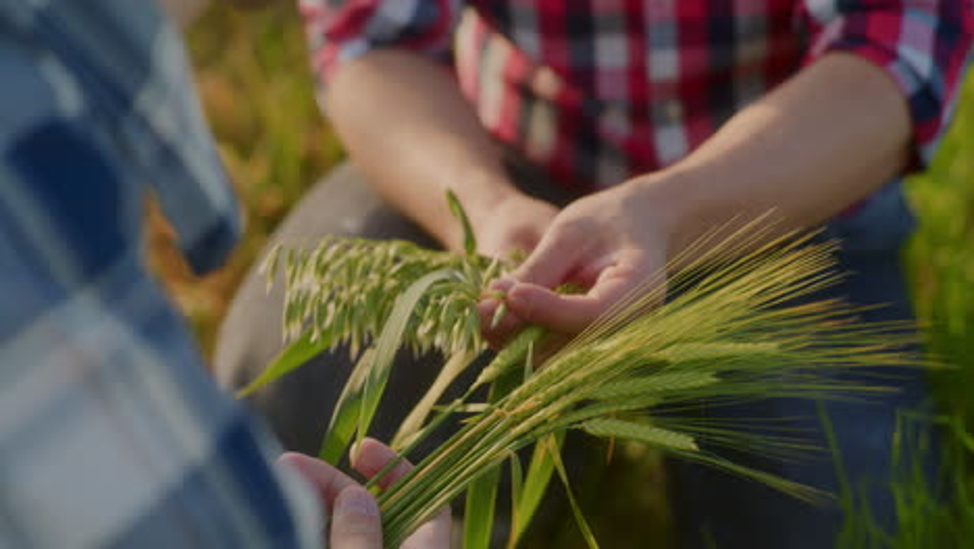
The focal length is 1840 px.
Camera-to-green leaf at column 373, row 373 range, in m?
Answer:
1.24 metres
